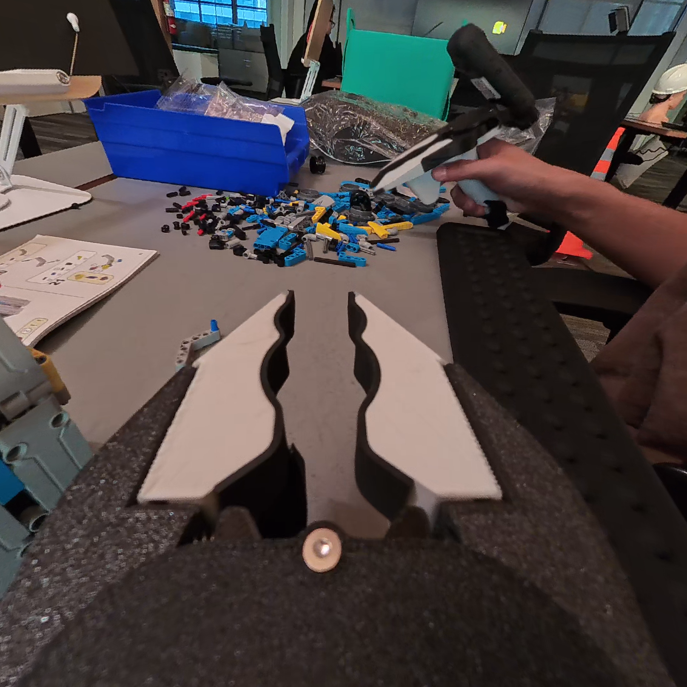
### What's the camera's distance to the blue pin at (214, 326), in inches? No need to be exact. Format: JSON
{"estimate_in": 10}

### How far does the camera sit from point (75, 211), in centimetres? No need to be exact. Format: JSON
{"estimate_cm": 40}

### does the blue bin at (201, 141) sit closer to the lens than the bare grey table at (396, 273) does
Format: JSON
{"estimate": false}

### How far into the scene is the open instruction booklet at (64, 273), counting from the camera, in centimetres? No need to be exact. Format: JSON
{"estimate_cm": 30}

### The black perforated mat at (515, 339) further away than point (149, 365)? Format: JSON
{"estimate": true}

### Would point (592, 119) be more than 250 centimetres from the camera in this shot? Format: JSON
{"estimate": false}

